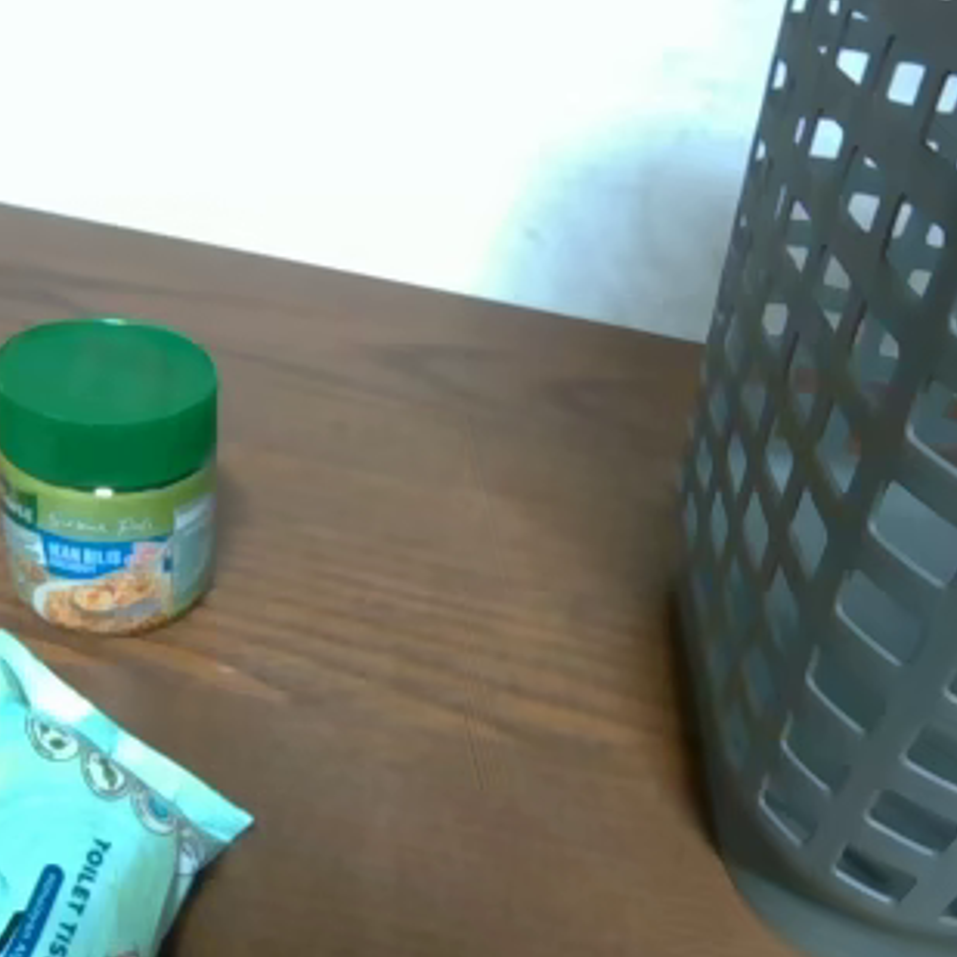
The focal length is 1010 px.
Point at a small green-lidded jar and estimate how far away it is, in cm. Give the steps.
Location: (103, 382)
Edges: (105, 320), (105, 630)
Size in the image = 630 - 320 = 310 px
Actual size ≈ 9.9 cm
Depth = focal length * actual size / size in the image = 1010 * 9.9 / 310 = 32.3 cm
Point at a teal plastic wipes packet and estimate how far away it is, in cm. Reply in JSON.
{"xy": [88, 828], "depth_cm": 22.4}
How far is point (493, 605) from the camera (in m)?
0.39
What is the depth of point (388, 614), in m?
0.37
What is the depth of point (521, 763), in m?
0.33
